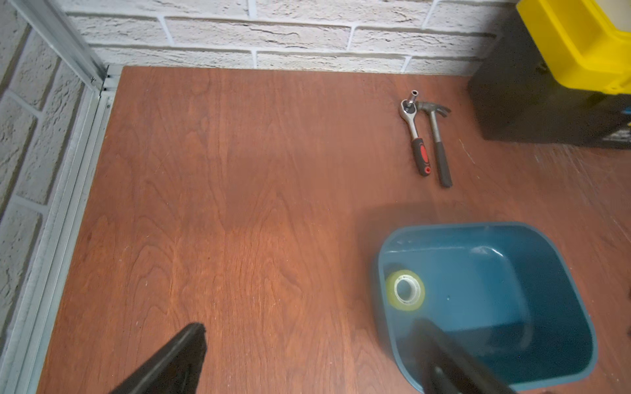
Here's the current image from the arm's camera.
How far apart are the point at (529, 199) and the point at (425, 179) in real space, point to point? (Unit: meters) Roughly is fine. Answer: The distance is about 0.19 meters.
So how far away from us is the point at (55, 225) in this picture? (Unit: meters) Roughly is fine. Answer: Its depth is about 0.33 meters.
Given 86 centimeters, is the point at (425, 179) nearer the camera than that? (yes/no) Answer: yes
